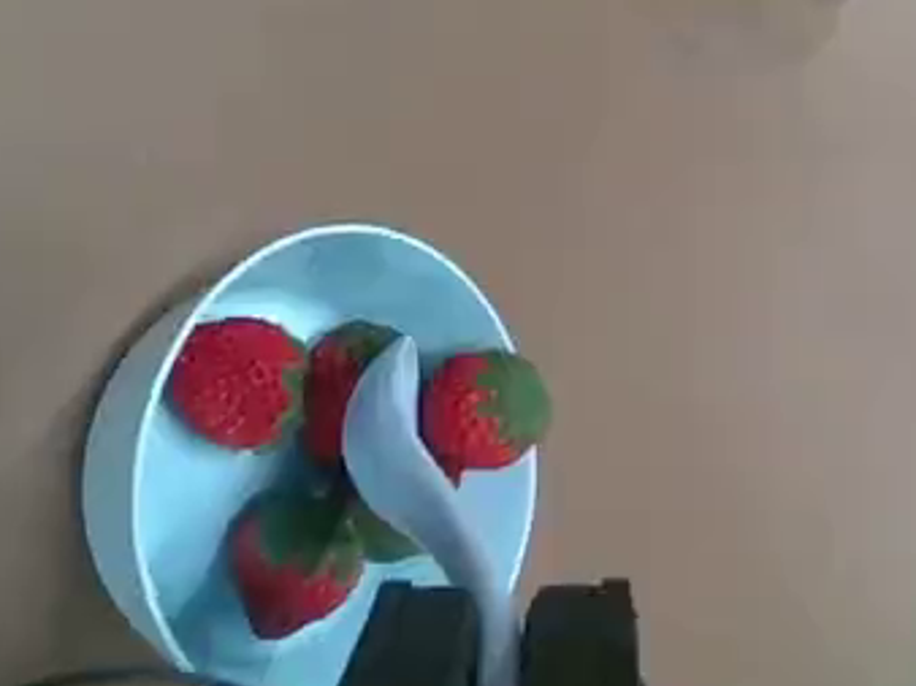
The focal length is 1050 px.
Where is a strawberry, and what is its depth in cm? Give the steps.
Position in the image: (234, 389)
Endpoints: (231, 445), (241, 318)
Size in the image = sqrt((241 - 231)^2 + (445 - 318)^2) = 127 px
Real size: about 3.0 cm
Depth = focal length * real size / size in the image = 1050 * 3.0 / 127 = 24.8 cm
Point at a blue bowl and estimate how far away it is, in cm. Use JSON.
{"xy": [163, 494], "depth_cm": 25.2}
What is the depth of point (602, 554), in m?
0.381
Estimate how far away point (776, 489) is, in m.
0.465
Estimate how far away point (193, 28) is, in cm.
26.7
